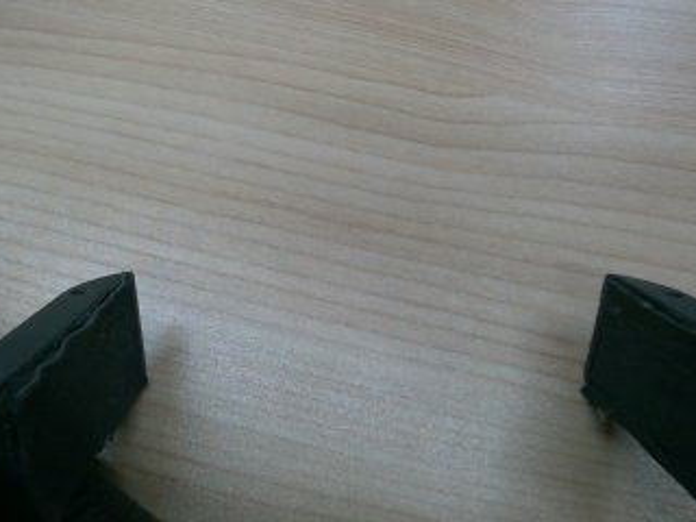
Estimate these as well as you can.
Operator: What depth would a depth sensor at the camera report for the spot at (477, 253) in millimetres?
Robot: 109
Operator: The spot at (70, 470) or the spot at (475, 55), farther from camera?
Robot: spot at (475, 55)
Operator: distance camera the spot at (135, 233)
(in millimetres)
Robot: 108
Operator: Can you tell how far the spot at (514, 486) is from the camera in millimetres?
Robot: 87
Operator: The spot at (3, 322): less than 69 mm from camera?
Robot: Nope.
Operator: Looking at this photo, what's the depth of the spot at (290, 488) in millimetres?
Robot: 85
